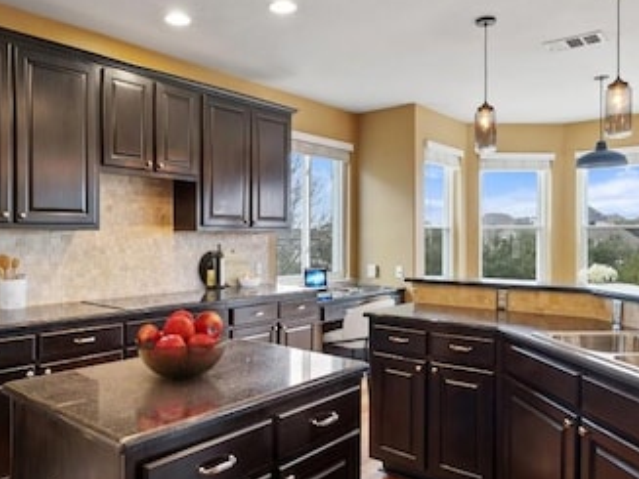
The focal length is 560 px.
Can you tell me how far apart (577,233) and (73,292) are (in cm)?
571

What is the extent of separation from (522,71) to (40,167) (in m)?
3.76

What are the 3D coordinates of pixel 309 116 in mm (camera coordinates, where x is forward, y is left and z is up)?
(5505, 114, 1202)

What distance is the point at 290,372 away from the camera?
1.78m

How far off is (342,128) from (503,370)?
12.1ft

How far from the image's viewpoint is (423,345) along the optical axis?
299cm

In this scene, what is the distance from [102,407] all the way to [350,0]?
2.68 metres

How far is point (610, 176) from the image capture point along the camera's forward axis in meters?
6.71

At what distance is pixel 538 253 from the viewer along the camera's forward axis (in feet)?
22.7

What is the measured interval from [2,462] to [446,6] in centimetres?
344

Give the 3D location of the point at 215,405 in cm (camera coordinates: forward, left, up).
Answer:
(143, 27, -43)

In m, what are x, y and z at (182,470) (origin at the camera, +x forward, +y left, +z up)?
(1.32, 0.33, -0.56)

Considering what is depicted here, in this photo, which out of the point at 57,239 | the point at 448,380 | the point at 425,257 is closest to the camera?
the point at 448,380

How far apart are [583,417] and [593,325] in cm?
80

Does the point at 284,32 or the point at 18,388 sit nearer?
the point at 18,388

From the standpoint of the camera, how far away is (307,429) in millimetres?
1710

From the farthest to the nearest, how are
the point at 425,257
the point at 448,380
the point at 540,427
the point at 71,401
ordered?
the point at 425,257 > the point at 448,380 > the point at 540,427 > the point at 71,401

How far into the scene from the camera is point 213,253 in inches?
175

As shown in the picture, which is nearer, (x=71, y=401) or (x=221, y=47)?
(x=71, y=401)

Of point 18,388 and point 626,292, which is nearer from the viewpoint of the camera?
point 18,388

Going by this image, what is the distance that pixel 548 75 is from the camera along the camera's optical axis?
4.84 m

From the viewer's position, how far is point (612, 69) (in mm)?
4692

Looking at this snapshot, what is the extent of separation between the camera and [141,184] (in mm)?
3976
